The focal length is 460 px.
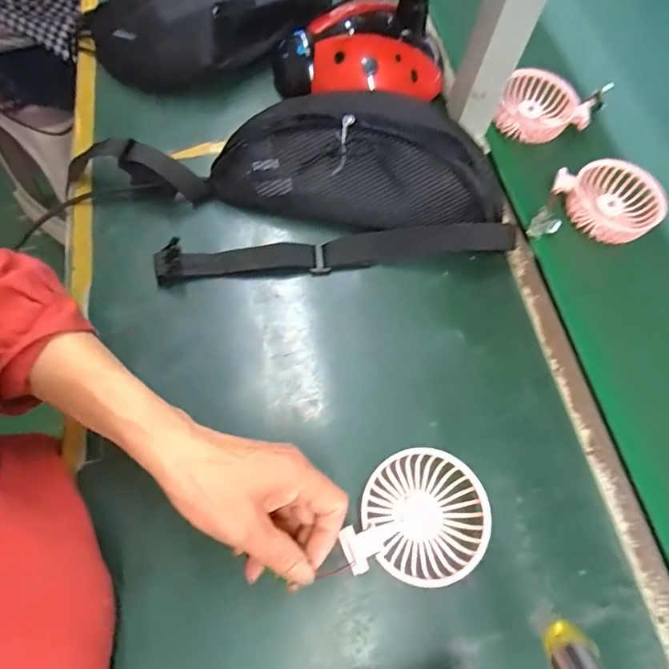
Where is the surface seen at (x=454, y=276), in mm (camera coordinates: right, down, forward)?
(113, -55, 437)

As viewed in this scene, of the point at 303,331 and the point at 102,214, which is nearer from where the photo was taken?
the point at 303,331

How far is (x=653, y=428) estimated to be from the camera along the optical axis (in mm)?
738

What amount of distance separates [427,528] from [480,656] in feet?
0.283

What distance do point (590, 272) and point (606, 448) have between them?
446mm

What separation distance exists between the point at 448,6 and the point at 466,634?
78.5 centimetres

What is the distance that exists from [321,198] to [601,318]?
0.558m

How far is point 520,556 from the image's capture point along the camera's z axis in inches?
13.53

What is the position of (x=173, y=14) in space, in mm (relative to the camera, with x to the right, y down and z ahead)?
(-172, -343, 493)

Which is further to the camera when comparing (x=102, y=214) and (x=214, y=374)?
(x=102, y=214)

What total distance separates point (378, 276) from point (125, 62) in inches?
15.19

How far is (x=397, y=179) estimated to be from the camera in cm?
42.0

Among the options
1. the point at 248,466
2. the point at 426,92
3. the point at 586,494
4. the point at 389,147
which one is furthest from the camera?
the point at 426,92

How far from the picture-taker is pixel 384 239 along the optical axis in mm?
427

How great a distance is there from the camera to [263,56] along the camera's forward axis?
0.515 metres

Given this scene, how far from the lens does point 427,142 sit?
407 millimetres

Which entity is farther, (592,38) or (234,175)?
(592,38)

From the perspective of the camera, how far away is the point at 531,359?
1.343ft

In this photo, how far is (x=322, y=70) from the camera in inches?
20.02

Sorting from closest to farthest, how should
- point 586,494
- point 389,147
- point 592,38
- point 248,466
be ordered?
1. point 248,466
2. point 586,494
3. point 389,147
4. point 592,38

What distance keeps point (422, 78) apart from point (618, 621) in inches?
20.62

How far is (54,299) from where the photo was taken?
1.005 ft

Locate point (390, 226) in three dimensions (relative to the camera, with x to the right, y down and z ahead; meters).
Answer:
(0.052, -0.099, 0.425)
